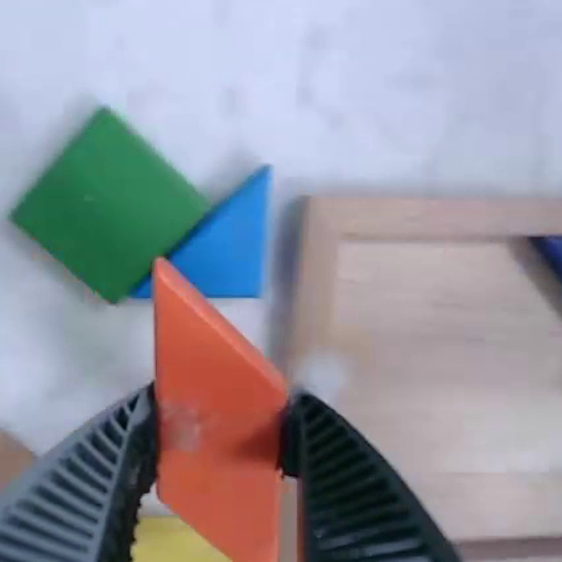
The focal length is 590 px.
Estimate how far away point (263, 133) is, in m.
0.152
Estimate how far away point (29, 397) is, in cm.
16.7
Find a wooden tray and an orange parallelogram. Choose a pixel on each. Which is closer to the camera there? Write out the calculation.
Wooden tray: pixel (313, 294), depth ≈ 16.3 cm
Orange parallelogram: pixel (201, 341), depth ≈ 11.3 cm
Compare the depths: 11.3 < 16.3
Closer: orange parallelogram
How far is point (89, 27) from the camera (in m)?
0.143
